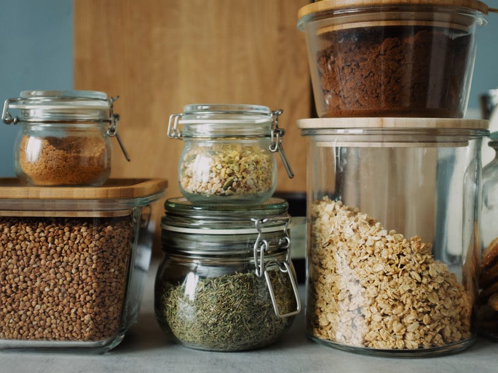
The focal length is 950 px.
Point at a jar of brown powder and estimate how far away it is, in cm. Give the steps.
Location: (392, 54)
Opposite edges: (308, 57), (473, 51)
Span in pixels = √((473 − 308)² + (57 − 51)²) = 165 px
Real span ≈ 12.3 cm
Distance = focal length × real span ÷ span in pixels = 950 × 12.3 ÷ 165 = 70.8 cm
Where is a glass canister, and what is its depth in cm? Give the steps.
Location: (393, 233)
Opposite edges: (391, 354), (395, 118)
Span in pixels = √((395 − 391)² + (354 − 118)²) = 236 px
Real span ≈ 17.9 cm
Distance = focal length × real span ÷ span in pixels = 950 × 17.9 ÷ 236 = 72.1 cm
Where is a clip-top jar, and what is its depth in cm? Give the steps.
Location: (225, 274)
Opposite edges: (224, 205), (229, 350)
Span in pixels = √((229 − 224)² + (350 − 205)²) = 145 px
Real span ≈ 10.9 cm
Distance = focal length × real span ÷ span in pixels = 950 × 10.9 ÷ 145 = 71.4 cm
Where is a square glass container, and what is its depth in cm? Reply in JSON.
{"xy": [49, 261], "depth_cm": 69.5}
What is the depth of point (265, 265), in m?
0.72
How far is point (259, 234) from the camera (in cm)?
71.3
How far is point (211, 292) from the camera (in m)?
0.70
